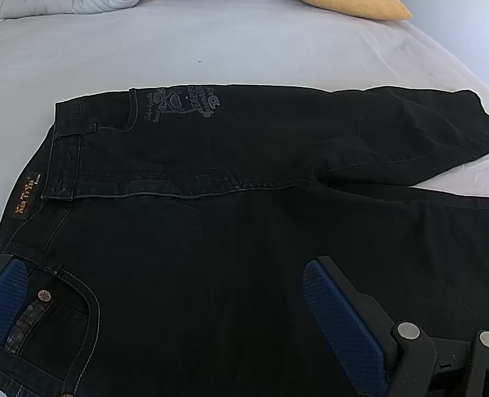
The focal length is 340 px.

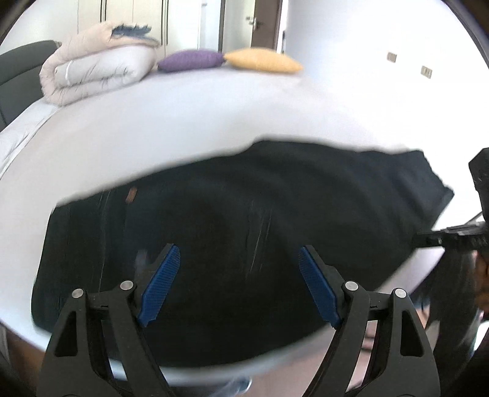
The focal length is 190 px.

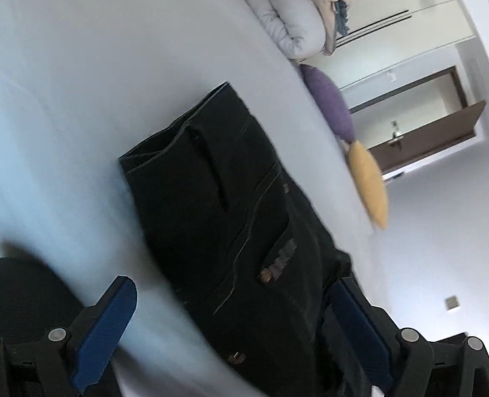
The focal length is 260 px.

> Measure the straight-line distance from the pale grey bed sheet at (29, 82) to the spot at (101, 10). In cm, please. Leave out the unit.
12.7
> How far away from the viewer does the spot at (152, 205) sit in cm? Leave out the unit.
14.4
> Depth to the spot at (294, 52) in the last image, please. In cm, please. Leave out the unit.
92.5
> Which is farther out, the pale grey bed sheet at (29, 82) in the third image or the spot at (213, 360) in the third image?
spot at (213, 360) in the third image
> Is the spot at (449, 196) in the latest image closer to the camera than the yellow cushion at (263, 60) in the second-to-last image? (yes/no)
No
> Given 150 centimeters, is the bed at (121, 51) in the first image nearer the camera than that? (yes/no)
Yes
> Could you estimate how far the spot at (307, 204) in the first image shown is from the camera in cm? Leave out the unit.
32.8
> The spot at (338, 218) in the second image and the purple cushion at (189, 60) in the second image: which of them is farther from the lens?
purple cushion at (189, 60) in the second image
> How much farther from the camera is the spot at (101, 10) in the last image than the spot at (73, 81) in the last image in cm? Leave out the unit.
3.6
